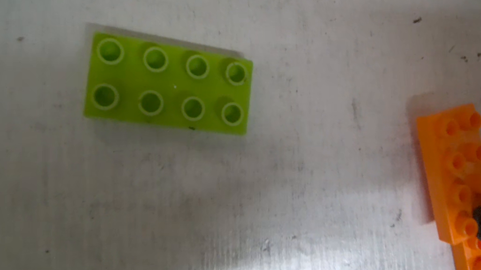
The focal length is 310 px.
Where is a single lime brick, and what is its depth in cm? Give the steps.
Pixel: (168, 82)
Edges: (88, 74), (250, 93)
Span in pixels = √((250 − 88)² + (93 − 74)²) = 163 px
True span ≈ 6.2 cm
Distance = focal length × true span ÷ span in pixels = 310 × 6.2 ÷ 163 = 11.8 cm
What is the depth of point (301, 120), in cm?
15.4
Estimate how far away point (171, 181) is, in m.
0.134
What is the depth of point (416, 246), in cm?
17.3
